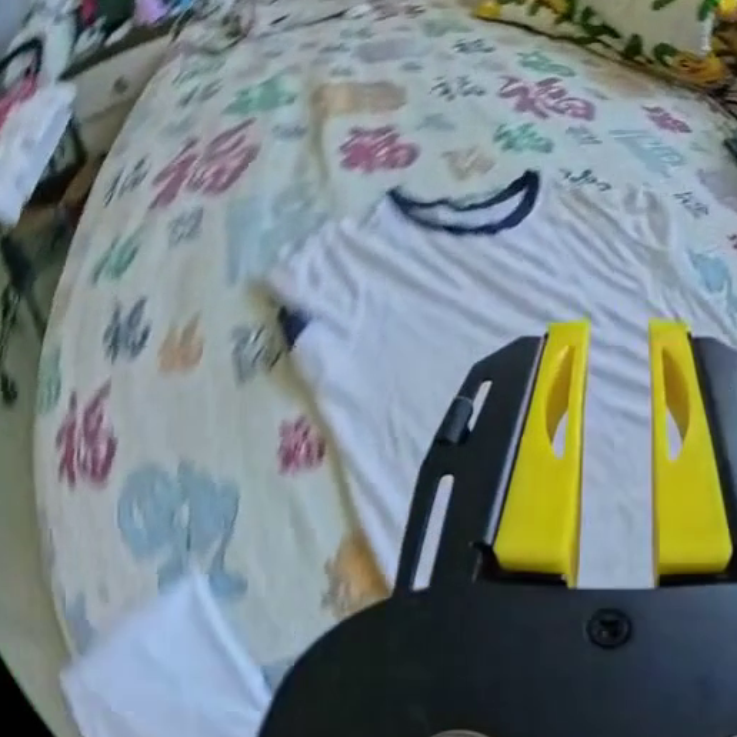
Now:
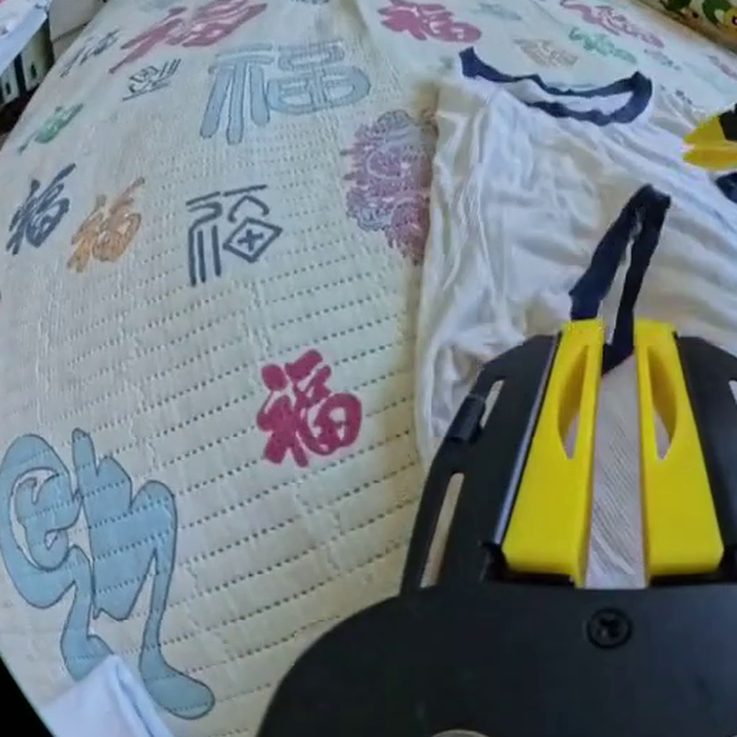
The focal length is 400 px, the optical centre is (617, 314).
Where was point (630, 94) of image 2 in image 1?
[522, 195]
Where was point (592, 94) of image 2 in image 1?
[491, 203]
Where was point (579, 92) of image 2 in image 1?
[480, 203]
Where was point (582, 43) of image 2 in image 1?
[503, 143]
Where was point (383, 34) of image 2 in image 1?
[340, 176]
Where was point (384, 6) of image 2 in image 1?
[344, 141]
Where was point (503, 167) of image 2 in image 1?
[411, 290]
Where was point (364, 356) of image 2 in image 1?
[327, 418]
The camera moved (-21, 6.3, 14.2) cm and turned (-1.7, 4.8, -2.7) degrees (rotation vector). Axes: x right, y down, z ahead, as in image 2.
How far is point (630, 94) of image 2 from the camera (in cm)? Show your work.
Same point in image 1: (522, 195)
Lens distortion: too large to triangulate
Estimated depth ≈ 49.2 cm
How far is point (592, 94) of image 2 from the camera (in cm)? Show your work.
Same point in image 1: (491, 203)
Lens distortion: too large to triangulate
Estimated depth ≈ 45.1 cm
